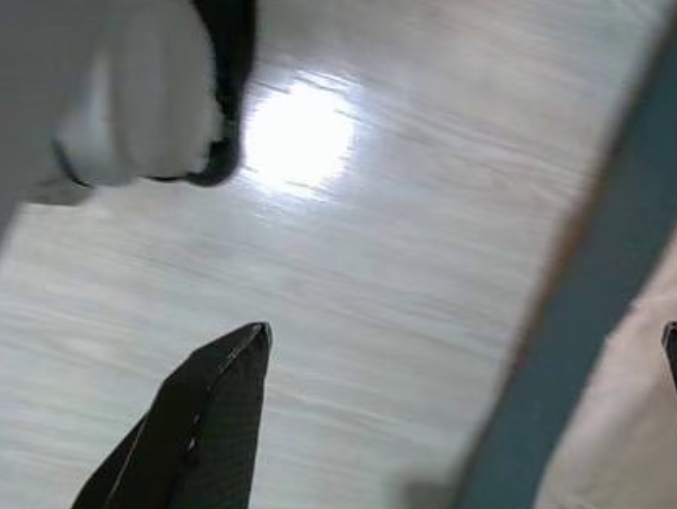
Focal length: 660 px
foreground pick, the spot at pixel (162, 444) vs the spot at pixel (597, 153): the spot at pixel (162, 444)
estimated depth of the pale wood floor at (363, 254): 615 millimeters
camera-nearest of the spot at pixel (398, 432) and the spot at pixel (576, 31): the spot at pixel (576, 31)
distance between the spot at pixel (246, 61) and the pale wood floor at (363, 254): 196 millimeters
nearest to cam (the spot at pixel (246, 61)|the spot at pixel (344, 383)): the spot at pixel (246, 61)
the spot at pixel (600, 179) depth: 578 millimeters
est. distance the spot at pixel (398, 432) to the spot at pixel (576, 31): 418 millimeters
